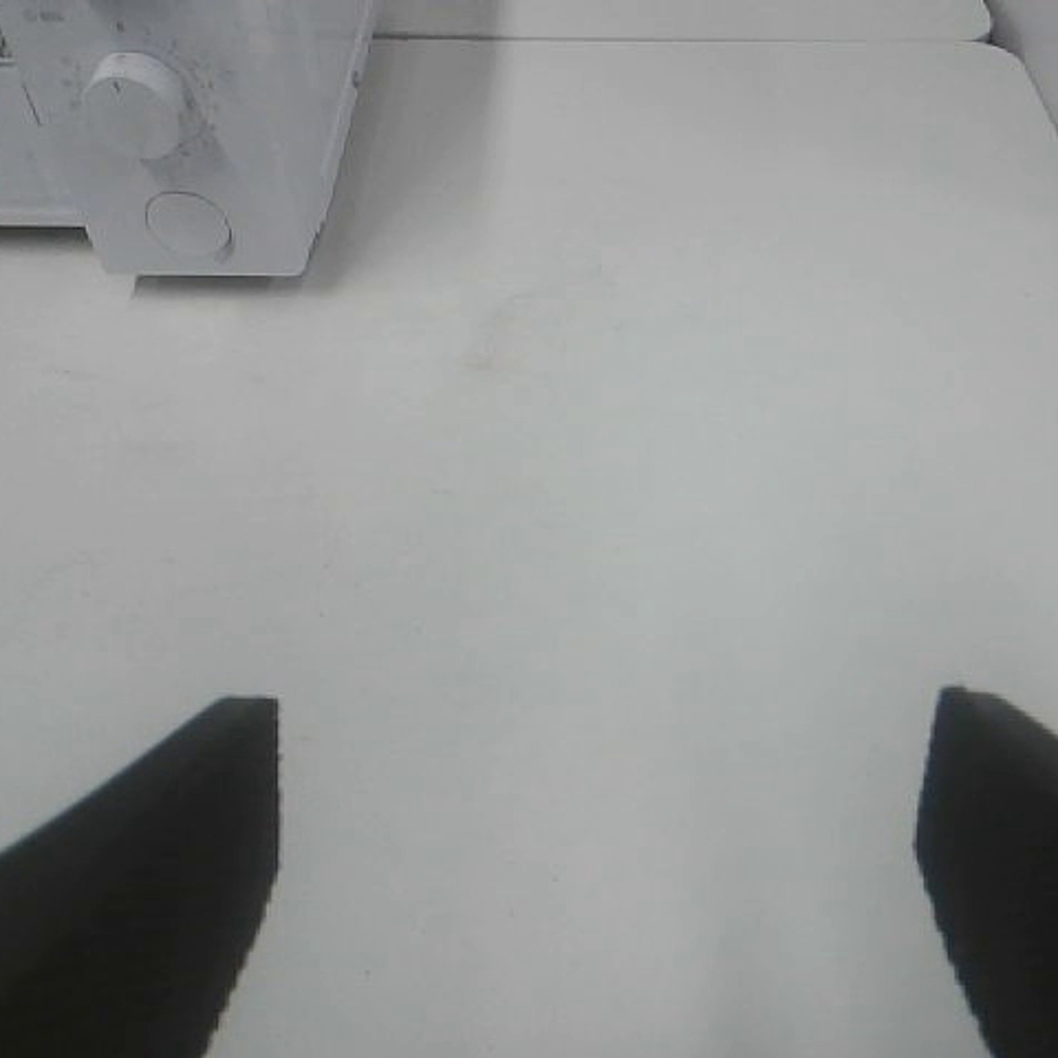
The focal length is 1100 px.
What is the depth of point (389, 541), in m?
0.43
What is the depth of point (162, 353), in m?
0.50
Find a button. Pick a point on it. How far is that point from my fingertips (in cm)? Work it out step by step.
Where the fingertips would meet: at (603, 769), depth ≈ 12.0 cm
Button: at (188, 221), depth ≈ 48.6 cm
Forward = object depth − fingertip depth = 48.6 − 12.0 = 36.6 cm
Right of the fingertips ≈ -18.2 cm
Down from the fingertips ≈ -14.6 cm
Straight-line distance = √(forward² + right² + down²) = √(36.6² + (-18.2)² + (-14.6)²) = 43.4 cm
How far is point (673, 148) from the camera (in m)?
0.61
